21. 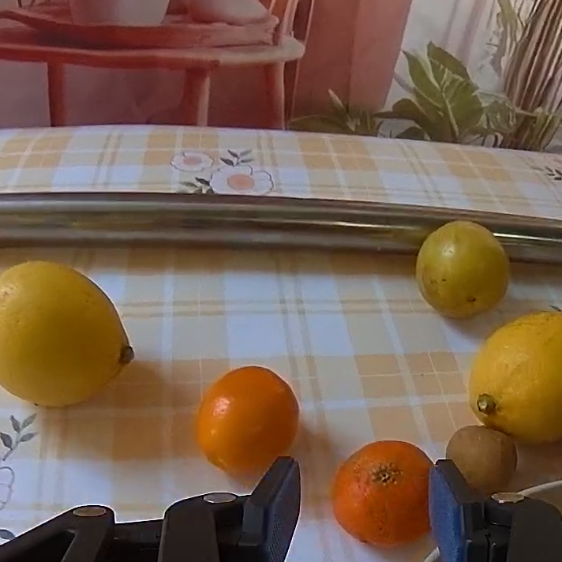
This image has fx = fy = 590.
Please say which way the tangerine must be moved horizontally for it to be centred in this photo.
Left
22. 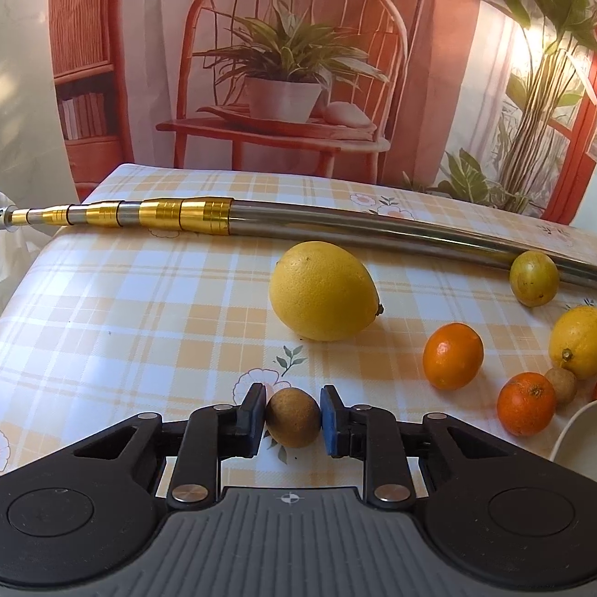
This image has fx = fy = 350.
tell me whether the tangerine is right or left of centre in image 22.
Right
